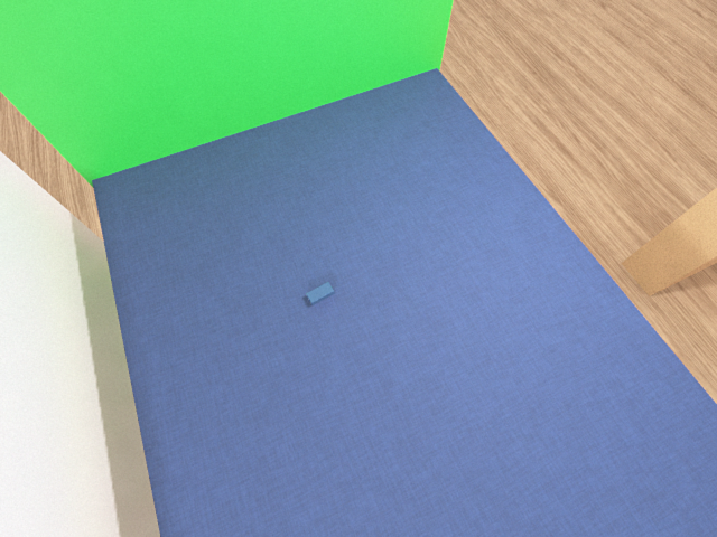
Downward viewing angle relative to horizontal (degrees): 63
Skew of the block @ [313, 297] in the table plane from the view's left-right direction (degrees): 31
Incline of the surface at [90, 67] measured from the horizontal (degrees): 90
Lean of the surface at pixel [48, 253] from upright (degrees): 0
